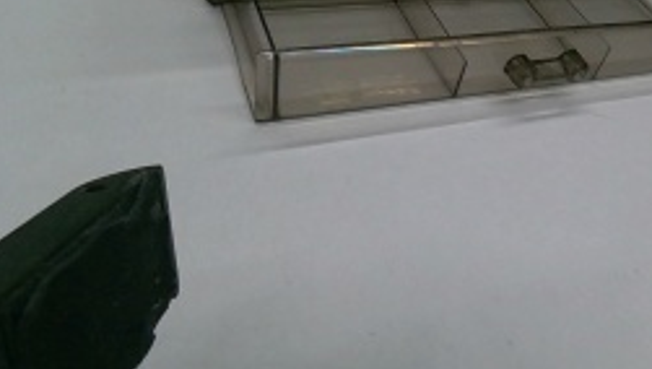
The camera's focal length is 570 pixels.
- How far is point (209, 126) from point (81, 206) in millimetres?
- 120 mm
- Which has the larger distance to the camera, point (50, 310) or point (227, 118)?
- point (227, 118)
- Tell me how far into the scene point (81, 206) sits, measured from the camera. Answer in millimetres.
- 81 mm
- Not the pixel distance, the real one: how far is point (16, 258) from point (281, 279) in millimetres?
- 98 mm
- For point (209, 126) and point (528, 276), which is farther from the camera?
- point (209, 126)
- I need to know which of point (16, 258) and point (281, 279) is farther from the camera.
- point (281, 279)
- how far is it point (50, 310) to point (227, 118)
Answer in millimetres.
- 141 mm
